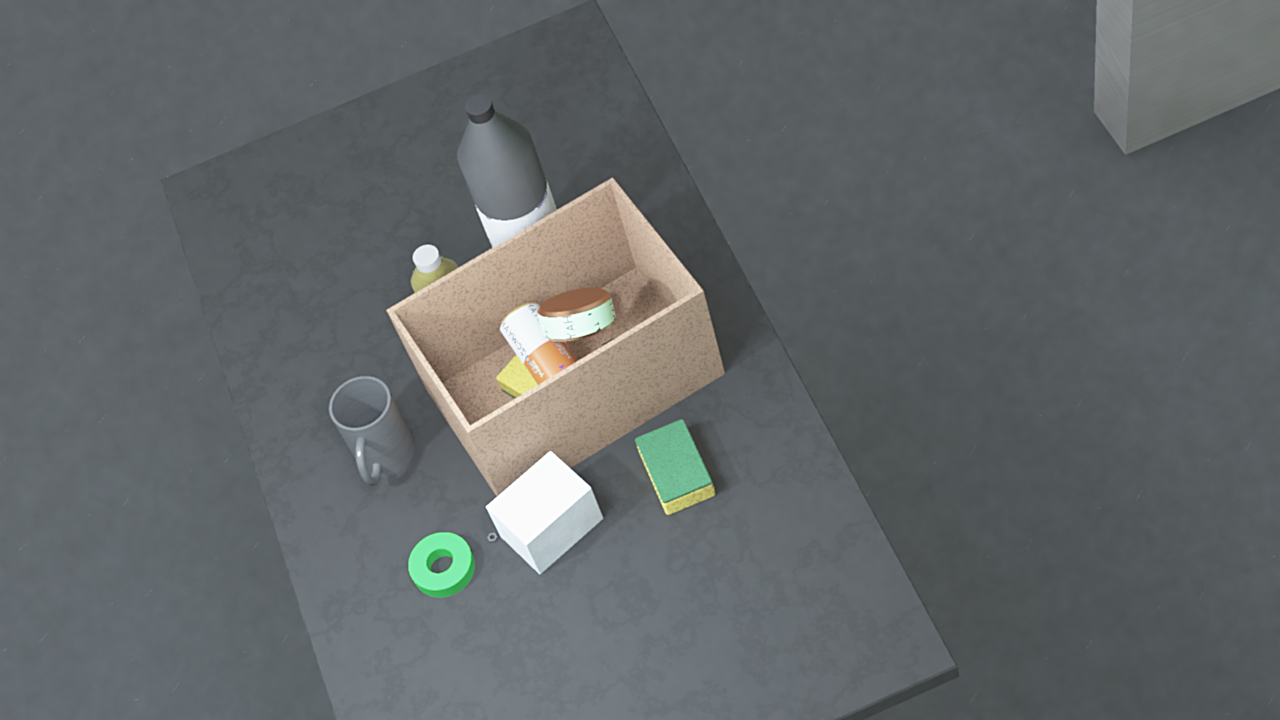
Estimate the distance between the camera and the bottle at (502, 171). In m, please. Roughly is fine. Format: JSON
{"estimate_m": 2.2}
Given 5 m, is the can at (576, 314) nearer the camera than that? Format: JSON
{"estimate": true}
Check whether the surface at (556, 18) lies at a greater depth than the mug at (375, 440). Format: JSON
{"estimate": true}
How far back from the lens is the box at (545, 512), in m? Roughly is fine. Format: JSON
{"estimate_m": 2.1}
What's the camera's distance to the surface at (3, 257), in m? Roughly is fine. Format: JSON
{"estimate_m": 3.5}
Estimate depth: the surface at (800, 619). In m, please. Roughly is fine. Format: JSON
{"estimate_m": 2.1}
